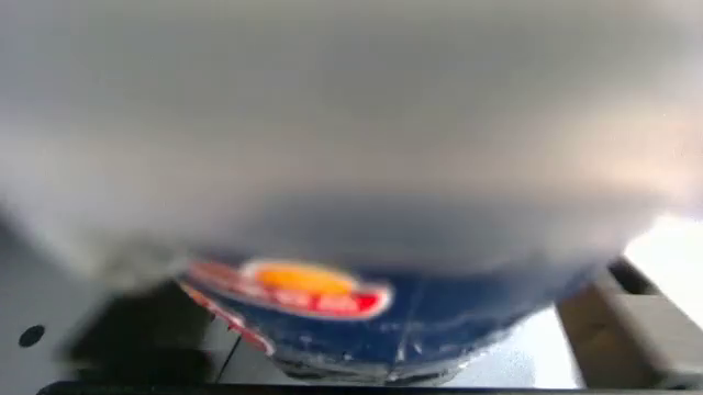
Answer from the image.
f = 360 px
What distance is the spot at pixel (20, 238) from the camera at?
A) 329 mm B) 86 mm C) 643 mm D) 168 mm
=> B) 86 mm
i need the depth for the spot at pixel (19, 353)
A) 90 mm B) 64 mm
=> A) 90 mm
Give me the depth of the spot at pixel (34, 305).
A) 295 mm B) 536 mm C) 162 mm D) 89 mm
=> D) 89 mm
Estimate, in the real 3D scene, the distance from the spot at pixel (77, 301) to the spot at pixel (666, 330).
A) 142 mm B) 94 mm C) 215 mm D) 62 mm
=> A) 142 mm
does the spot at pixel (666, 330) sit further than 40 mm away from the lens
A) No B) Yes
=> B) Yes
Work out how far the spot at pixel (560, 351) is from the camera's viewpoint.
A) 185 mm B) 86 mm
=> A) 185 mm
